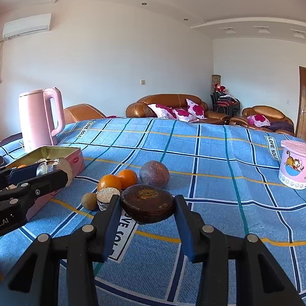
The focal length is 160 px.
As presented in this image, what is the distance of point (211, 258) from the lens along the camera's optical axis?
2.09 inches

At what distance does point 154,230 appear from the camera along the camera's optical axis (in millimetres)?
171

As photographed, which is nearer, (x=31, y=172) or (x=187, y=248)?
(x=187, y=248)

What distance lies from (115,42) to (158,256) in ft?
9.71

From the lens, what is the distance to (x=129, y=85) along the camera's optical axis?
102.65 inches

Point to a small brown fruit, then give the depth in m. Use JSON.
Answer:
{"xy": [89, 201], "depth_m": 0.194}

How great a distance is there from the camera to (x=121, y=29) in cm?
211.3

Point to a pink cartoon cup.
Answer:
[298, 164]

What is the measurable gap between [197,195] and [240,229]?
0.09 m

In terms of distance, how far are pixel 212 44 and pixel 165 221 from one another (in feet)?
17.02

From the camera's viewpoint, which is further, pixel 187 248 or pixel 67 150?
pixel 67 150

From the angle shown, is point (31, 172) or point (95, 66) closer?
point (31, 172)

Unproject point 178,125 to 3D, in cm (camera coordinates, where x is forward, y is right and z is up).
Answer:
(45.8, 7.8, 8.2)

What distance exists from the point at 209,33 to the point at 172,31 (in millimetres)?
1335

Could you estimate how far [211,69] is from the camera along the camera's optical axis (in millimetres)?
3870

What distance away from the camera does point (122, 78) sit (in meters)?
2.48

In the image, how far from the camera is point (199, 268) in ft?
0.38

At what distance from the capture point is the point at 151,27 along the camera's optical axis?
2425 mm

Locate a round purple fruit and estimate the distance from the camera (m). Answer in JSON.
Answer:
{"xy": [154, 174], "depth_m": 0.234}

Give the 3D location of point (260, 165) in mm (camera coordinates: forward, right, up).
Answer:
(316, 266, -29)
